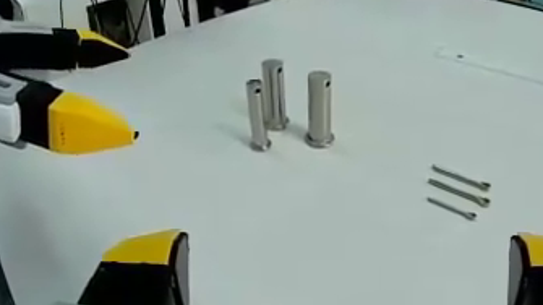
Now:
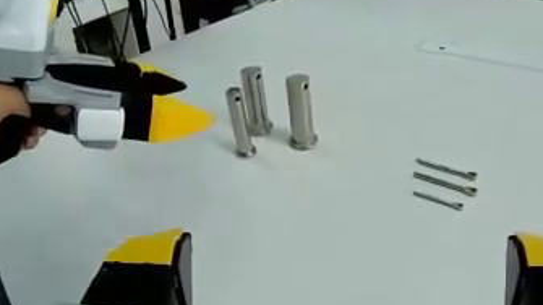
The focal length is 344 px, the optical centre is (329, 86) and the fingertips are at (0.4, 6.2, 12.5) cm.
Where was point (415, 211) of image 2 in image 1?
[426, 217]
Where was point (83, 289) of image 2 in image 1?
[81, 289]
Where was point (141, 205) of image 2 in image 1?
[152, 194]
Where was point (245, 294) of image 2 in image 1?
[253, 292]
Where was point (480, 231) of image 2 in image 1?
[490, 241]
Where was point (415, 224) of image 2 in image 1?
[425, 231]
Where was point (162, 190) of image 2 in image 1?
[175, 180]
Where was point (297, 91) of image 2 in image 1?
[318, 88]
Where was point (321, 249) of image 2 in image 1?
[334, 249]
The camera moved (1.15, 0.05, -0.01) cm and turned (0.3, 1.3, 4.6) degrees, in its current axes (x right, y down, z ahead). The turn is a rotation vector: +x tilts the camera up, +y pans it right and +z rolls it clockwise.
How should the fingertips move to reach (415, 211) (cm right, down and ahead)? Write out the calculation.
Match in image 1: (426, 217)
Lens distortion: too large to triangulate
Depth ≈ 22.7 cm
Right of the camera ≈ 6.1 cm
Down from the camera ≈ 8.9 cm
From the fingertips = (right, down, depth) − fingertips = (6.1, 8.9, 22.7) − (0.4, 6.2, 12.5) = (5.7, 2.7, 10.2) cm
Would closing now pinch that exact spot? no
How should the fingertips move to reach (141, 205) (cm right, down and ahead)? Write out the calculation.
Match in image 1: (152, 194)
Lens distortion: too large to triangulate
Depth ≈ 23.4 cm
Right of the camera ≈ -15.1 cm
Down from the camera ≈ 9.5 cm
From the fingertips = (right, down, depth) − fingertips = (-15.1, 9.5, 23.4) − (0.4, 6.2, 12.5) = (-15.5, 3.3, 10.9) cm
Would closing now pinch that exact spot? no
